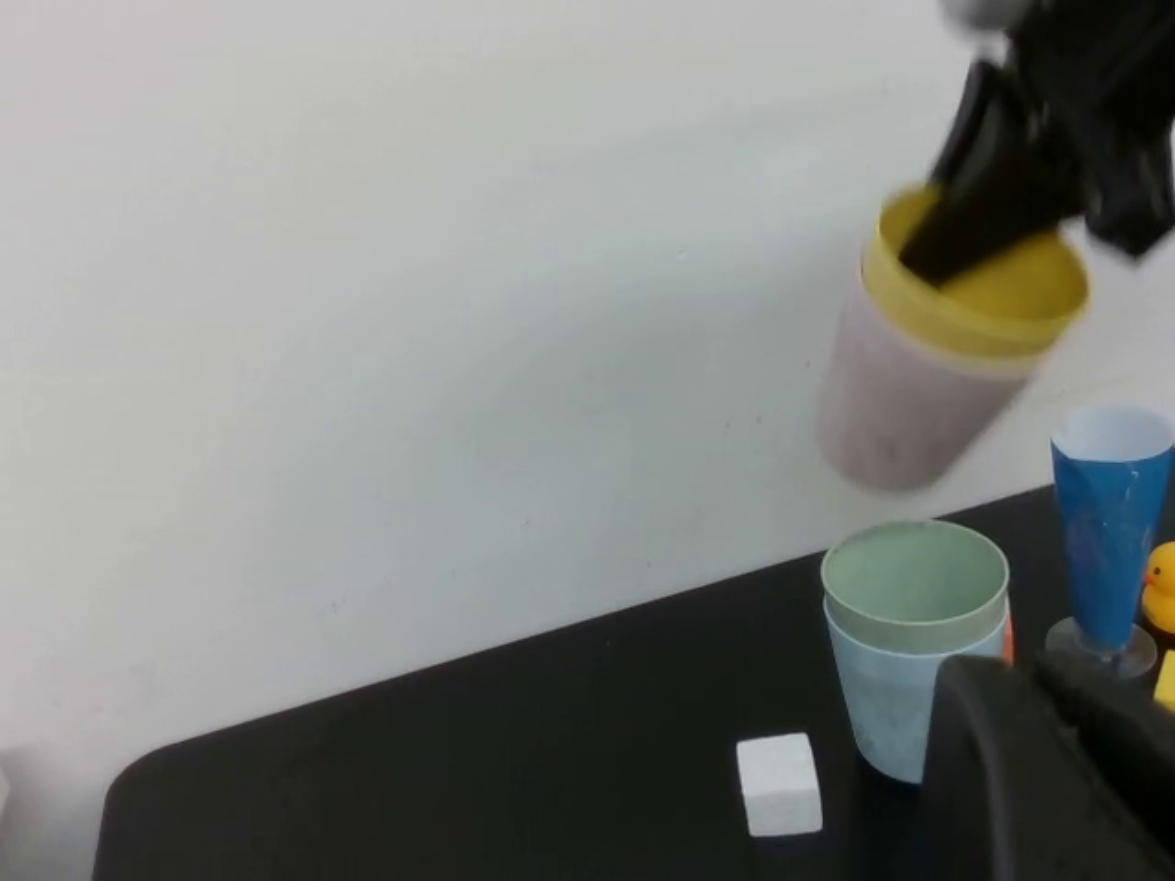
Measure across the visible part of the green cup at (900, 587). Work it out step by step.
Physical size ~ 7.8 cm
Edges: (825, 587), (1005, 587)
Apparent size = 1005 - 825 = 180 px
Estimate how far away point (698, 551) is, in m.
0.698
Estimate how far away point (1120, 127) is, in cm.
31.8
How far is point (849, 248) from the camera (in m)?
0.635
